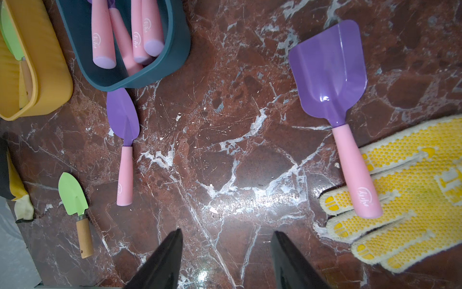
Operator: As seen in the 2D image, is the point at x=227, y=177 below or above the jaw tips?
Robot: above
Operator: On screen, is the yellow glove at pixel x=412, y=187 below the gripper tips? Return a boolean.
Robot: false
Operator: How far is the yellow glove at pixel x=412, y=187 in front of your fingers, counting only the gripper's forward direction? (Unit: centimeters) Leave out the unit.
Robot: 8.4
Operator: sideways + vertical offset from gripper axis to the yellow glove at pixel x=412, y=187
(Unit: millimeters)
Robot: 212 to the right, then 34 down
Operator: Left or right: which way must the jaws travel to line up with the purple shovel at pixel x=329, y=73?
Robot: right
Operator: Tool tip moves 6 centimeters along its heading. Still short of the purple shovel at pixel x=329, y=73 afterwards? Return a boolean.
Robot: true
